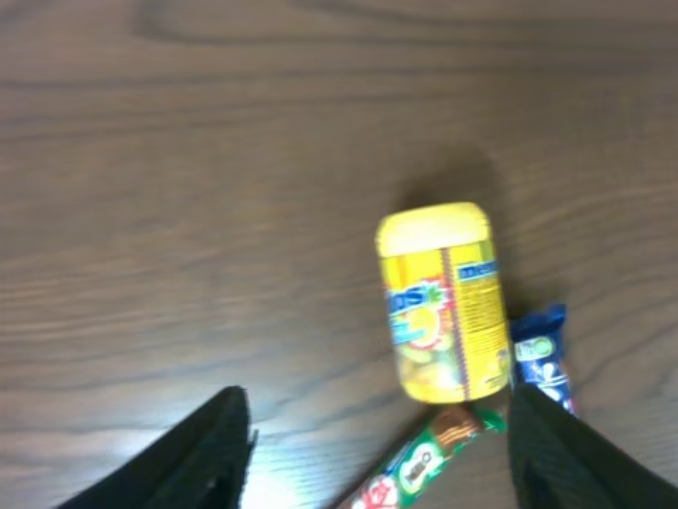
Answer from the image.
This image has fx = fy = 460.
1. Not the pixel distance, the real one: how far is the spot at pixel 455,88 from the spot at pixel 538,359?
Around 6.2 inches
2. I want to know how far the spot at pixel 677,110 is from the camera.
Around 9.7 inches
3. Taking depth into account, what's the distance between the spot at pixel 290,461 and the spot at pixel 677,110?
Around 11.8 inches
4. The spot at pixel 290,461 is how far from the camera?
Around 10.5 inches
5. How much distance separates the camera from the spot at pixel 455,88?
Around 10.1 inches
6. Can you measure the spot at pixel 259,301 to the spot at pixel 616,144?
Around 8.8 inches
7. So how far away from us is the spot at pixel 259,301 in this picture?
Around 10.5 inches
